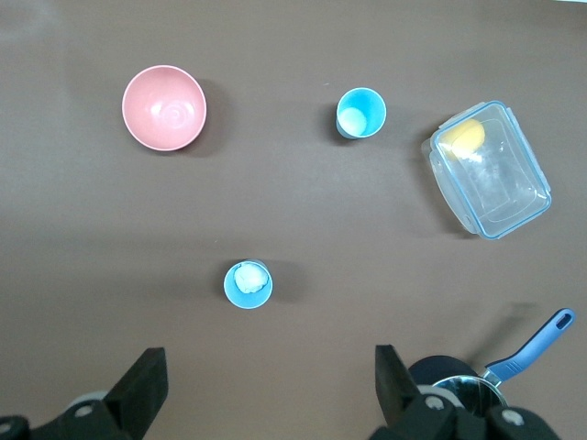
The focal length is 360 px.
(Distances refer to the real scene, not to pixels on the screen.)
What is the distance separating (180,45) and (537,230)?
2.373 feet

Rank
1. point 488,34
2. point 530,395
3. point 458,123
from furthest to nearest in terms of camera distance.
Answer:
point 530,395, point 488,34, point 458,123

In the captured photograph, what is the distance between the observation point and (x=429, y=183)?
640mm

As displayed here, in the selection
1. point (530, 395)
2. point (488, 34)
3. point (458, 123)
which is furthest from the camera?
point (530, 395)

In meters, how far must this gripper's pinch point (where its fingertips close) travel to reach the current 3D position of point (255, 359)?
0.537

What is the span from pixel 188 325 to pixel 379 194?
42.2 cm

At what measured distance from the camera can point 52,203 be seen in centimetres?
62.5

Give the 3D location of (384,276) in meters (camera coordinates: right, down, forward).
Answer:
(0.164, 0.101, 0.652)

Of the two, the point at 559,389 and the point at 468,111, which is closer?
the point at 468,111

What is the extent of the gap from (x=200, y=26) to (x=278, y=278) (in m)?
0.462

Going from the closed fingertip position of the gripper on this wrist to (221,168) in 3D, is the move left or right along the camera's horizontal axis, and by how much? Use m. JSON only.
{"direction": "left", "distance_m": 0.120}

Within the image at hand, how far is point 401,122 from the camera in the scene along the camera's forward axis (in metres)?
0.630

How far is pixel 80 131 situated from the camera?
61.6 cm

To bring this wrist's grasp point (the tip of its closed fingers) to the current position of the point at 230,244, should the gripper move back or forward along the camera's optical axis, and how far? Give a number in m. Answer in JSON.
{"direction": "forward", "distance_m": 0.476}

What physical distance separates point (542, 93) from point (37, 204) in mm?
925

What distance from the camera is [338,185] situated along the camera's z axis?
636 millimetres

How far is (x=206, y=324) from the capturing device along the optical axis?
0.651 m

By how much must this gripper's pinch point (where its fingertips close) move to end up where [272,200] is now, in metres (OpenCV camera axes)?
(-0.030, -0.097, 0.472)

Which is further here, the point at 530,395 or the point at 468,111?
the point at 530,395

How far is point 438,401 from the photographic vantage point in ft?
0.339

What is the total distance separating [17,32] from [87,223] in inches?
13.44

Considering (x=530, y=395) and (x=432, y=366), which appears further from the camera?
(x=530, y=395)

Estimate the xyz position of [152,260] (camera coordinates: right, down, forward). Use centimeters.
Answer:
(-25.8, 7.1, 63.9)

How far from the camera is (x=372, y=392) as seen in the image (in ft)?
2.200

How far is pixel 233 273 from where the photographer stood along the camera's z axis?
2.033ft

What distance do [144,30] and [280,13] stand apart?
0.773 ft

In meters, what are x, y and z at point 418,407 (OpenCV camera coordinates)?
(0.036, 0.054, 0.103)
